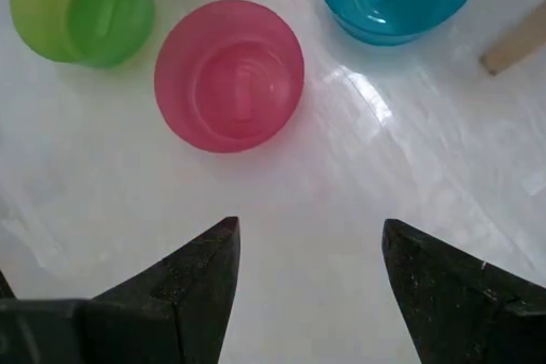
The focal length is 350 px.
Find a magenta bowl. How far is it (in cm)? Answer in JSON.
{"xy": [230, 75], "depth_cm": 31.9}
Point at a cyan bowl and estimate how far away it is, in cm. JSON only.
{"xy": [394, 5], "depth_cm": 29.7}
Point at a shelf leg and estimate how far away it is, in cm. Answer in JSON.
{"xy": [544, 28], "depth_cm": 21.7}
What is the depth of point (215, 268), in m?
0.078
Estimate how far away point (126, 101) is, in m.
0.345
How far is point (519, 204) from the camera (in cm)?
29.0
